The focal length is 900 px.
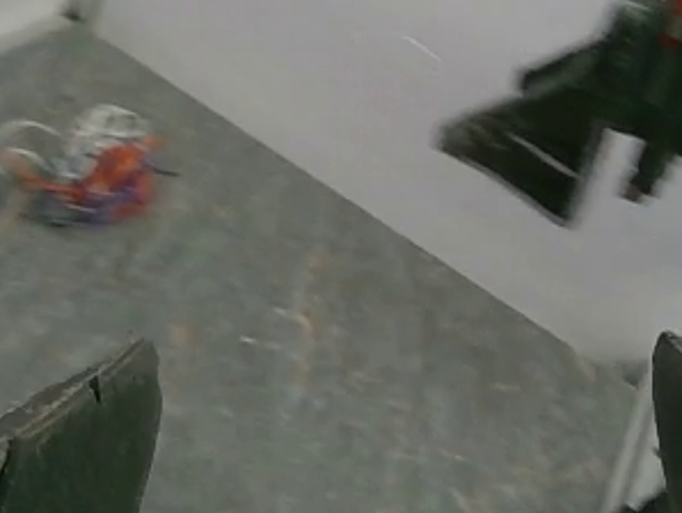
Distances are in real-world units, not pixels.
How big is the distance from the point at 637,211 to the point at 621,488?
0.258 metres

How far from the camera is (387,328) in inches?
32.04

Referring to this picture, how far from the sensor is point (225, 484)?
25.50 inches

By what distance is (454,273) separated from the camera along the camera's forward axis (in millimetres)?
899

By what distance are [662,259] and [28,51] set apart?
2.156ft

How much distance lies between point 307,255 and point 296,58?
0.721 feet

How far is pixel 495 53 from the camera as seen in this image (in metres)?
0.826

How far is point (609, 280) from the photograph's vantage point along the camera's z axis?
88.9 cm

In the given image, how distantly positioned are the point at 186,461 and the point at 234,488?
1.55 inches

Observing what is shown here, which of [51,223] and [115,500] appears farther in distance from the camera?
[51,223]

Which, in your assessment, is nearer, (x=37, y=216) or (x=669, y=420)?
(x=669, y=420)

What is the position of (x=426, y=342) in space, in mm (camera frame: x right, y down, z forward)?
(79, 78, 819)

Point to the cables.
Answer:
[76,168]

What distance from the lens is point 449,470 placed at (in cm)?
72.4

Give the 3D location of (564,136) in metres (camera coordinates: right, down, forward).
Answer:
(0.096, -0.051, 0.377)

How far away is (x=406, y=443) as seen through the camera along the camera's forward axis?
28.66 inches

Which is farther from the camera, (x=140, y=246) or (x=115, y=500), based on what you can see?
(x=140, y=246)

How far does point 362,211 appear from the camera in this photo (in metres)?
0.917
